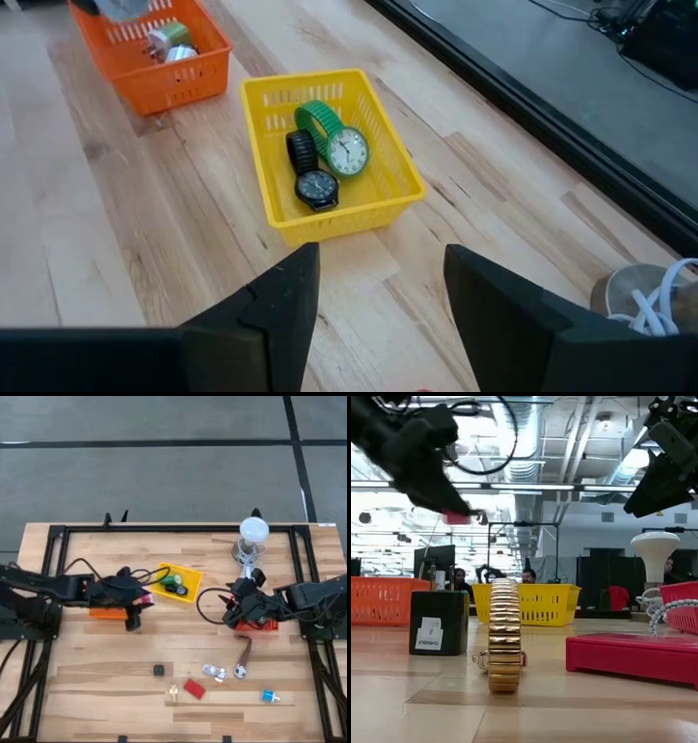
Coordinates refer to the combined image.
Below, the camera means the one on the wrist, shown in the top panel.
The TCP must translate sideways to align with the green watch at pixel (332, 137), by 0.026 m left.
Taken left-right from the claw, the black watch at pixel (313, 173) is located 0.042 m left.
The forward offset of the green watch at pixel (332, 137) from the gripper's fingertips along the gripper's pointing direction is 0.205 m.
